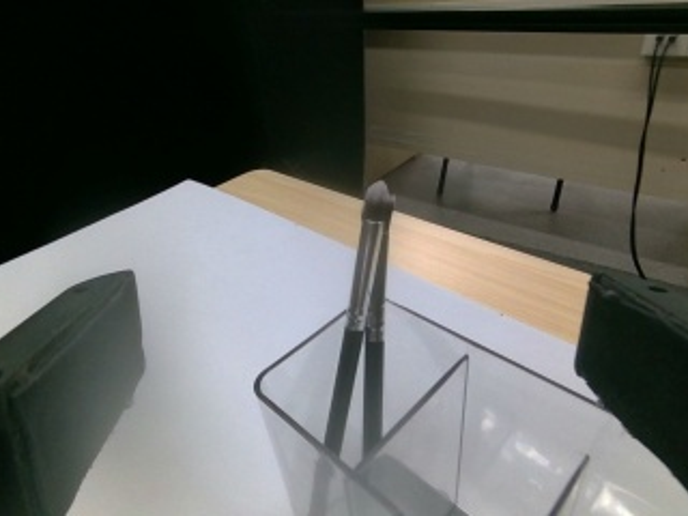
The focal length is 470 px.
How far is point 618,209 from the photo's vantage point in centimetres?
163.3

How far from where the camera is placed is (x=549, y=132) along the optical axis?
129.8 cm

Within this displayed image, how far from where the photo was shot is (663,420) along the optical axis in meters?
0.077

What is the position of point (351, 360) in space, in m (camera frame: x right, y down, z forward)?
(0.002, 0.036, 0.165)

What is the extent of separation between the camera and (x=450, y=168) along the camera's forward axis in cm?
204.0

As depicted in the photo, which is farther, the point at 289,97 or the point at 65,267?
the point at 289,97

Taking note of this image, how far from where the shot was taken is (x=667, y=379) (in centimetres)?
7.5

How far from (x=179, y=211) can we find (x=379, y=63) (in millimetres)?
1249

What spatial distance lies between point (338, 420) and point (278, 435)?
2.3cm

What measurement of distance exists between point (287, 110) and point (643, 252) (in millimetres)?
1122

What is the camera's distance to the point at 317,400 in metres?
0.163

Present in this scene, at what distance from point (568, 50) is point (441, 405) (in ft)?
4.186

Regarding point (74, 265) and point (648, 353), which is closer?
point (648, 353)

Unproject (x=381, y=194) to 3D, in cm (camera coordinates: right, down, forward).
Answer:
(1.3, -2.3, 16.8)

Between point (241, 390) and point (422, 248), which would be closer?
point (241, 390)

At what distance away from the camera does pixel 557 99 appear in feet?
4.081

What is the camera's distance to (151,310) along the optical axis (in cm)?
34.6
